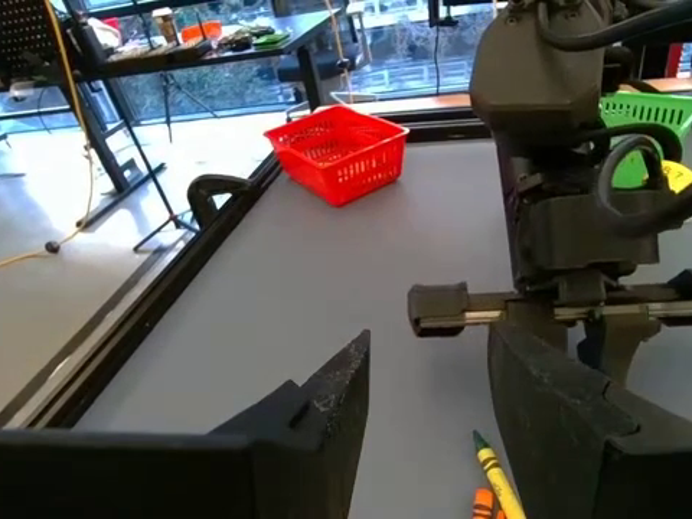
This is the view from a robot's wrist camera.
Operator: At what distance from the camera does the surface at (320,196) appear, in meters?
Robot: Around 0.525 m
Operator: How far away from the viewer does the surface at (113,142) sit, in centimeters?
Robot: Around 301.0 cm
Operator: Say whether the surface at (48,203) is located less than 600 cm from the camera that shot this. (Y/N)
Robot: Y
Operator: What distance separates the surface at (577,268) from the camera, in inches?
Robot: Around 8.1 in
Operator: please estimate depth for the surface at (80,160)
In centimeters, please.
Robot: Around 339.4 cm
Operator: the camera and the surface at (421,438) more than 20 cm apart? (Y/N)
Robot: Y
